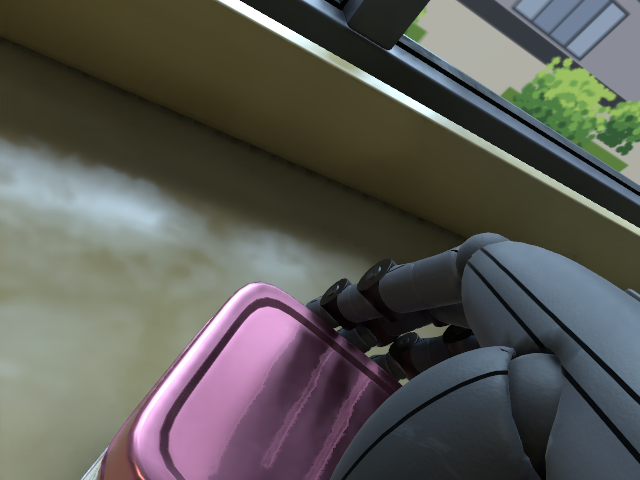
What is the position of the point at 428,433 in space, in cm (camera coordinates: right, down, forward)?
(1.5, 2.7, 7.6)

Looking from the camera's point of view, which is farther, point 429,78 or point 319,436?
point 429,78

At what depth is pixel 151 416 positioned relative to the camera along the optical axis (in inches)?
4.81

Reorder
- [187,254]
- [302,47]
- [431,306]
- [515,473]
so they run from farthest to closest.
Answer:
1. [302,47]
2. [187,254]
3. [431,306]
4. [515,473]

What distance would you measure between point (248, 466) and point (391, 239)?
0.340m

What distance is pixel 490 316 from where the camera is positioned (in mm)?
95

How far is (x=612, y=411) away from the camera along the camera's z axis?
6.4cm

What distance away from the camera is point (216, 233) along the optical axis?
1.115 ft

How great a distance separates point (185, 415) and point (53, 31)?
0.982 ft

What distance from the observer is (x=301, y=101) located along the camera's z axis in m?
0.394

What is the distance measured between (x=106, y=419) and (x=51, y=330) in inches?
1.87

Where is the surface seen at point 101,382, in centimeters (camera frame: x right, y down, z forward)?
(-9.7, 6.4, 24.1)

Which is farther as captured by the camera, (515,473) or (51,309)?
(51,309)

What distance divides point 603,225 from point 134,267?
0.463m

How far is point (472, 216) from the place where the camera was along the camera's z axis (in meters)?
0.512

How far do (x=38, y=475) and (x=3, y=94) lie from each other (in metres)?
0.215

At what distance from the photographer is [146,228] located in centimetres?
31.0

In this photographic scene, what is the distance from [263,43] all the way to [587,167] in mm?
476

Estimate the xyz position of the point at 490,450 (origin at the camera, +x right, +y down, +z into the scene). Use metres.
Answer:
(0.023, 0.028, 0.072)

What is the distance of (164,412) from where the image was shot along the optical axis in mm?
125

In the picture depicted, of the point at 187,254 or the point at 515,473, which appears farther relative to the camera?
the point at 187,254

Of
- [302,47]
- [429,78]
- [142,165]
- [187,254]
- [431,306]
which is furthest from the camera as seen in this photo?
[429,78]

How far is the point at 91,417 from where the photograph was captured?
23.0 centimetres
